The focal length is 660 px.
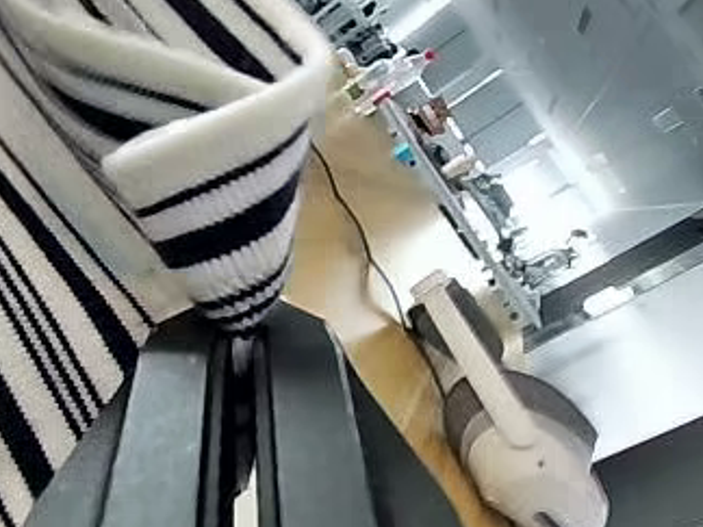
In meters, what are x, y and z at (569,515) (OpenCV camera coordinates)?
(0.176, 0.207, 0.571)

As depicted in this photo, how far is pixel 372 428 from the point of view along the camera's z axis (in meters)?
0.067

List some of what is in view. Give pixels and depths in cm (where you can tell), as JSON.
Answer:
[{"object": "wooden floor", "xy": [374, 339], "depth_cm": 58.2}, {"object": "thin black cable", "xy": [363, 237]}, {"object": "white machine", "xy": [513, 434], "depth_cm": 57.7}]

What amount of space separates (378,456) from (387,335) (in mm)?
558

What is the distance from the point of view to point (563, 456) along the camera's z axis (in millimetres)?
577

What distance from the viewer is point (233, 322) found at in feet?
0.254

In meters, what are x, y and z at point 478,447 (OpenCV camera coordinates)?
(0.107, 0.159, 0.587)

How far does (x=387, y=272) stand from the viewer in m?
0.756

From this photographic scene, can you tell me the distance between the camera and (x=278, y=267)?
0.079 meters

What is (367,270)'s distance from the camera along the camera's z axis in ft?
2.272

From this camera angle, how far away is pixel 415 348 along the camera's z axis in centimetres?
67.8

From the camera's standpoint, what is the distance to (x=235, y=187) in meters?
0.069
